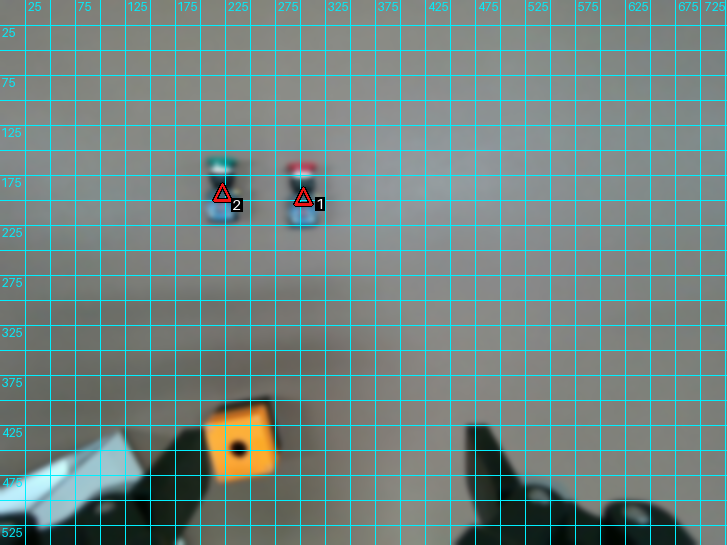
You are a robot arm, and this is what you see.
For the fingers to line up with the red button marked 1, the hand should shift 2.5 inches to the left.
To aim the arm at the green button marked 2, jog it 6.4 inches to the left and 4.6 inches up.
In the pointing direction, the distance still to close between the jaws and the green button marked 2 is 15.5 inches.
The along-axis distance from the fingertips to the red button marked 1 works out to 15.6 inches.
